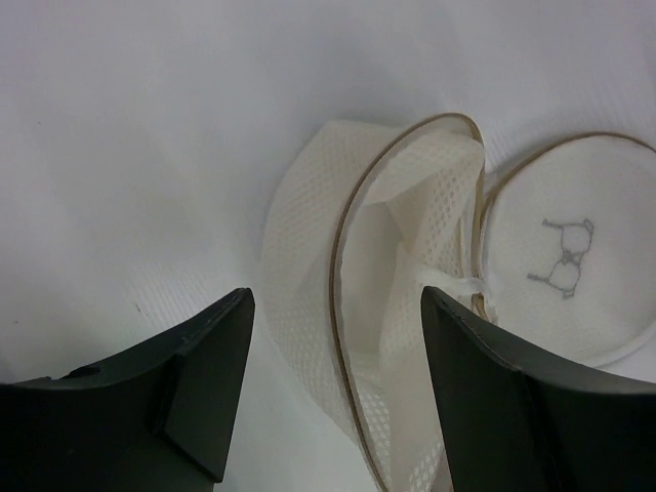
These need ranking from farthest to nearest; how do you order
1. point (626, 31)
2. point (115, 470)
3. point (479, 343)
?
point (626, 31)
point (479, 343)
point (115, 470)

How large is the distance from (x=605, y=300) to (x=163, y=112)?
0.323m

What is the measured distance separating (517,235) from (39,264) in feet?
1.056

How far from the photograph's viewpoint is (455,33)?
0.811 feet

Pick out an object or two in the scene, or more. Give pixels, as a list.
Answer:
- laundry bag (309, 257)

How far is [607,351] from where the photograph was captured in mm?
282

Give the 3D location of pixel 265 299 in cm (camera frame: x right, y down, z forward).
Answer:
(-4.6, 3.6, 27.2)

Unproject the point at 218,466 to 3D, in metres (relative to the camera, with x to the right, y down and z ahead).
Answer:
(-0.031, 0.060, 0.108)

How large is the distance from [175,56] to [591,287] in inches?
12.39

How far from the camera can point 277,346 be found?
278 millimetres

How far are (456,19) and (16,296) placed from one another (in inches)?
13.44

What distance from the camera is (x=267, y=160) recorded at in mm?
258

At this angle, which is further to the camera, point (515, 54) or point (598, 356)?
point (598, 356)

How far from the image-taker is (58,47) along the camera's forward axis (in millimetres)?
246

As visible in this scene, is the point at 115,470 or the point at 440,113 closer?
the point at 115,470

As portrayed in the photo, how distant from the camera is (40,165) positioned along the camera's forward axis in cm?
25.7

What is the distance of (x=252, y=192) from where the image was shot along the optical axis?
26.1cm

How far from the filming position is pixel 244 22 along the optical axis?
245 mm
